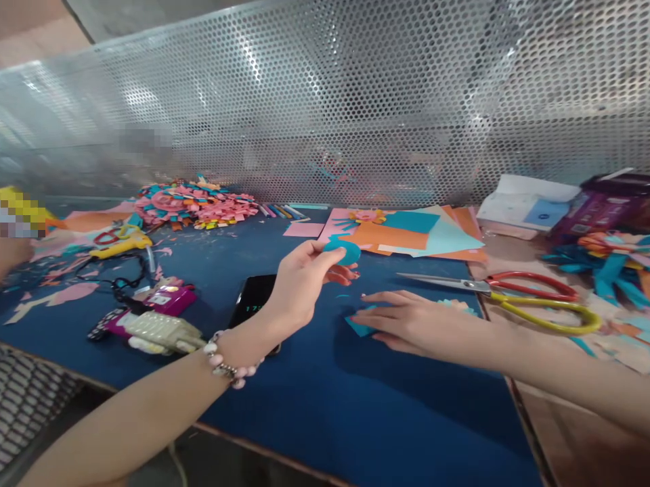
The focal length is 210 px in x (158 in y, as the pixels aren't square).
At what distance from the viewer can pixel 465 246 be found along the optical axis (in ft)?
1.324

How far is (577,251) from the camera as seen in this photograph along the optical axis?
362 millimetres

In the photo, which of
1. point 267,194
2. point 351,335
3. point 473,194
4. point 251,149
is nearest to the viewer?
point 351,335

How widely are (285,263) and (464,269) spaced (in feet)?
1.020

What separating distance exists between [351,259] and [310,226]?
33.2 cm

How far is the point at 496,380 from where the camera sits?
21.0 cm

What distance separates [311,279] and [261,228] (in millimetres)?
407

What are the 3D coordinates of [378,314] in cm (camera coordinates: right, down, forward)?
(6.2, 10.8, 24.5)

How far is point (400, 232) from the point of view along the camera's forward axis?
1.522 ft

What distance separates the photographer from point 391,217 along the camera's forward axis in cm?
52.4

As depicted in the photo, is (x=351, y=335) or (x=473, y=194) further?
(x=473, y=194)

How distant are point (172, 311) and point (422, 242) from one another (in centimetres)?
44.9

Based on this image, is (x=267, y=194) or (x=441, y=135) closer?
(x=441, y=135)

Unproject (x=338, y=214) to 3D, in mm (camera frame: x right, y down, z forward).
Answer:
(35, -99, 558)

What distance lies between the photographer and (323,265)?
0.198 metres

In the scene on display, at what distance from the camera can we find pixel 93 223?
67.8 cm

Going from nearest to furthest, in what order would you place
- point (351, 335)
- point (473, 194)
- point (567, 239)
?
1. point (351, 335)
2. point (567, 239)
3. point (473, 194)

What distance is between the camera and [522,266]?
362 millimetres

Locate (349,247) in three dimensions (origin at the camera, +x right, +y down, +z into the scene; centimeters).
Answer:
(2.6, 0.6, 22.6)

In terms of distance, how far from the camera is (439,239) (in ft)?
1.403

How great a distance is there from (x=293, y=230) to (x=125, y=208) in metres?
0.743

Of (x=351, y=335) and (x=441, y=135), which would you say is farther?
(x=441, y=135)

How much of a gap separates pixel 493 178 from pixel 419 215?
18.2 cm
